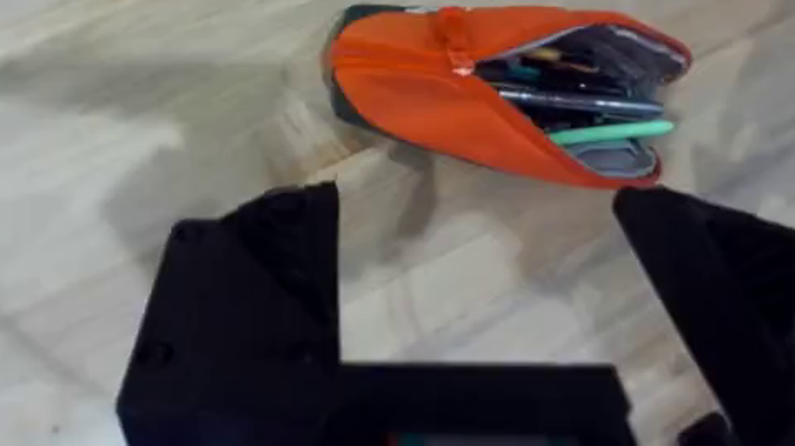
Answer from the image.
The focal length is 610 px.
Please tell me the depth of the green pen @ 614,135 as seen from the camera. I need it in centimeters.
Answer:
40.9 centimeters
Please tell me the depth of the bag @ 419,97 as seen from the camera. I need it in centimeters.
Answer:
34.7 centimeters
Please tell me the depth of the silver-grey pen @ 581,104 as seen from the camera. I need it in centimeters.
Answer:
40.0 centimeters
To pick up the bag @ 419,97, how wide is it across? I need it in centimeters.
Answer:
9.4 centimeters
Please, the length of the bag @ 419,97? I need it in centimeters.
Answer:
23.2 centimeters
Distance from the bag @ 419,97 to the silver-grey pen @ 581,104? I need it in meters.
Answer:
0.125 meters
